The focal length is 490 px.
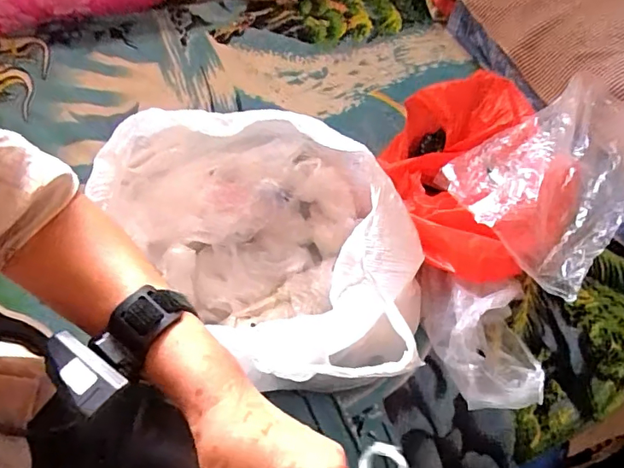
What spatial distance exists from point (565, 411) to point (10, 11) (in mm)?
957

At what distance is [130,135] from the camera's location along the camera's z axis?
1.668 ft

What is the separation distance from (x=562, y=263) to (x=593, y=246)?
0.043 metres

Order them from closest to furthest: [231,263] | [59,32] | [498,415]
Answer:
[498,415] → [231,263] → [59,32]

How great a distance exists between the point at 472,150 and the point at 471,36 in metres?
0.315

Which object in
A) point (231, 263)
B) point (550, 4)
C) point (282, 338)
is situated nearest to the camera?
point (282, 338)

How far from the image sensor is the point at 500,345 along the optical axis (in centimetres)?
56.0

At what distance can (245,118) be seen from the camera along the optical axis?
52.8 centimetres

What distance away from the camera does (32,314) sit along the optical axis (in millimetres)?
576

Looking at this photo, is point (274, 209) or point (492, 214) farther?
point (274, 209)

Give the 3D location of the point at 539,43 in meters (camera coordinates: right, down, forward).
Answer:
(0.375, -0.313, 0.776)

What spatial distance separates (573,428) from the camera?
1.811 feet

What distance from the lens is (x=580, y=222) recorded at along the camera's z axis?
54.3 centimetres

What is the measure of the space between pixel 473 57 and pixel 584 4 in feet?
0.598

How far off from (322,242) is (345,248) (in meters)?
0.179

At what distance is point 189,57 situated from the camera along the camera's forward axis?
816 mm

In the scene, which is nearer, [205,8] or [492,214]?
[492,214]

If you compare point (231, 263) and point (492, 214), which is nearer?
point (492, 214)

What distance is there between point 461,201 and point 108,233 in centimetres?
38.3

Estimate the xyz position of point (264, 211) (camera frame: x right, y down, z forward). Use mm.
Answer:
(-58, -28, 608)

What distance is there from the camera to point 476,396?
1.590ft

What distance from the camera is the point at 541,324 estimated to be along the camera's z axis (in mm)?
595

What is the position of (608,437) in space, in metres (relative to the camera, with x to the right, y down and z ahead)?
(0.360, 0.247, 0.582)
